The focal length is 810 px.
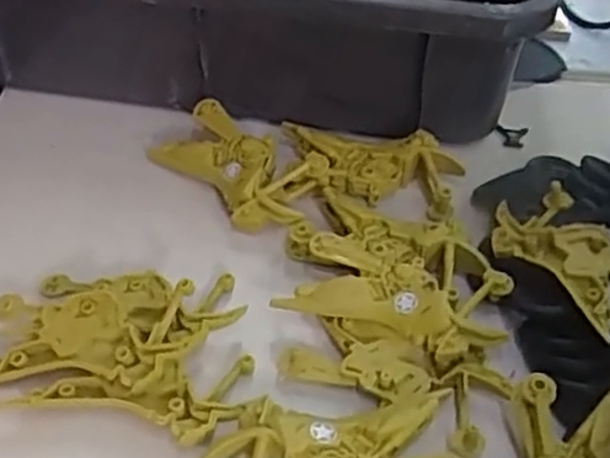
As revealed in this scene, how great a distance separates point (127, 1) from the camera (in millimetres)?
436

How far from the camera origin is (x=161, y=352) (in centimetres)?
34.0

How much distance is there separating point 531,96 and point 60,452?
0.390 m

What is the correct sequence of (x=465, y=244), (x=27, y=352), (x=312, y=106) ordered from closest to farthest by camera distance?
(x=27, y=352), (x=465, y=244), (x=312, y=106)

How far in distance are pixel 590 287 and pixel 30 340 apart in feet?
0.818

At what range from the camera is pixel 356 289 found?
1.225 ft

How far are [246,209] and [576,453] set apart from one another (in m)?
0.198

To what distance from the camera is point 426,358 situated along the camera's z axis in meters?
0.363

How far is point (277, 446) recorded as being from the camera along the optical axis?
12.57 inches

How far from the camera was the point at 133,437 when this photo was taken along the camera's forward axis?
33.2cm

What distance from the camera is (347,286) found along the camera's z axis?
0.374m

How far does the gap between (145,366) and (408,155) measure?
0.191 m

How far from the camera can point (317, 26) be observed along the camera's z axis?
1.391ft

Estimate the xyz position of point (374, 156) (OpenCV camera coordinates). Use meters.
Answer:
(0.039, -0.040, 0.450)

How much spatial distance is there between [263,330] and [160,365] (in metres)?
0.062

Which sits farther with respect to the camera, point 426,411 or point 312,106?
point 312,106

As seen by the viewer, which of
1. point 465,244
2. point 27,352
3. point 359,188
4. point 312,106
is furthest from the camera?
point 312,106

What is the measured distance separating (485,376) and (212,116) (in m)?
0.211

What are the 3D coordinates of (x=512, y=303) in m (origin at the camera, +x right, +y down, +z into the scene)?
(0.100, 0.036, 0.390)

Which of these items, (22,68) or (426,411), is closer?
(426,411)

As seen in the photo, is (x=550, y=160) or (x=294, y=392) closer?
(x=294, y=392)

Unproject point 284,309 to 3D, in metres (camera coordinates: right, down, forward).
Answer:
(-0.010, 0.038, 0.383)

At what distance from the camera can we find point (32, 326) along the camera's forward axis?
360 millimetres
